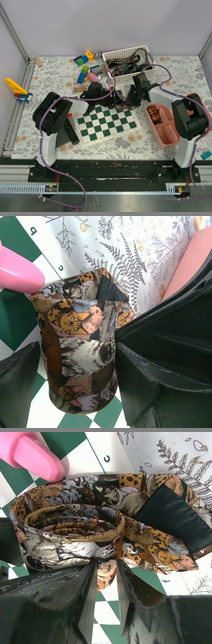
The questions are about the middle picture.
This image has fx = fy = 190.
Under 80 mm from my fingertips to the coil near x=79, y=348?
Yes
